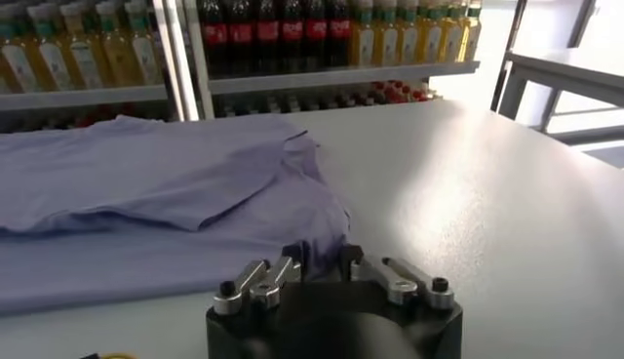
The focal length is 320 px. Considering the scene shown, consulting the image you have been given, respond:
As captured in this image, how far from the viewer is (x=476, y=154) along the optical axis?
1.202 feet

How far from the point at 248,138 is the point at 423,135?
21.7 centimetres

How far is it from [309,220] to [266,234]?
3.5cm

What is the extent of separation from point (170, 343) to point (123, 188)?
18.0 centimetres

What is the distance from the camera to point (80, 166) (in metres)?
0.333

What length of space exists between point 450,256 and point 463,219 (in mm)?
48

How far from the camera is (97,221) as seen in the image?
25.2 centimetres

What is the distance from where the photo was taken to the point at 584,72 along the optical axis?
2.351 ft

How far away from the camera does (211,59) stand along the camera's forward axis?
2.942 feet

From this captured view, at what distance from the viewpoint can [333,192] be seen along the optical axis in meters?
0.290

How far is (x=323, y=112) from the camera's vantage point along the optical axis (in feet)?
1.523

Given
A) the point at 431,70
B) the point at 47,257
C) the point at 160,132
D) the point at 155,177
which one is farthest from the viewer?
the point at 431,70

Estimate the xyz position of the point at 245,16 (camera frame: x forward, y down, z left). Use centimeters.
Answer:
(86.7, -45.0, 19.1)

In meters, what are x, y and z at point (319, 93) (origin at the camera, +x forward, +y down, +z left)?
(1.232, -0.343, -0.013)

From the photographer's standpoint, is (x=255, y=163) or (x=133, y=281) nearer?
(x=133, y=281)

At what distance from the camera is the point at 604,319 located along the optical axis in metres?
0.192

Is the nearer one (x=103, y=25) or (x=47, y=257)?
(x=47, y=257)

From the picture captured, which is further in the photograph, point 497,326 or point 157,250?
point 157,250

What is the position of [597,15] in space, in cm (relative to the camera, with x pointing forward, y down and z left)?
(176.3, -92.0, -154.0)

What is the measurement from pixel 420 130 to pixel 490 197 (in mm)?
148

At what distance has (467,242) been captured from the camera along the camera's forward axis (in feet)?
0.804

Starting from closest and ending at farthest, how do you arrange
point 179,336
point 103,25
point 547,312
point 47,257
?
point 179,336
point 547,312
point 47,257
point 103,25

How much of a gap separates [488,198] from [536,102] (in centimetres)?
225.2
